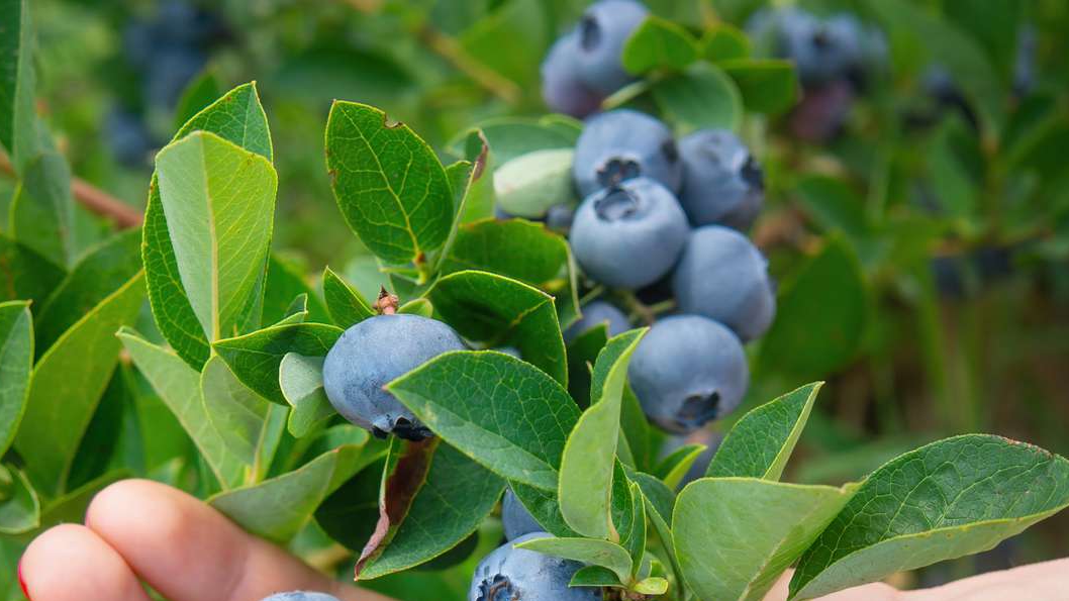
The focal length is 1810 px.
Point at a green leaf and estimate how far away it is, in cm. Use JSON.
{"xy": [73, 388], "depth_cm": 24.4}
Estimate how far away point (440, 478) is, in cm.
21.9
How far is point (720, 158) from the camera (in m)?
0.257
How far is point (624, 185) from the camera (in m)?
0.244
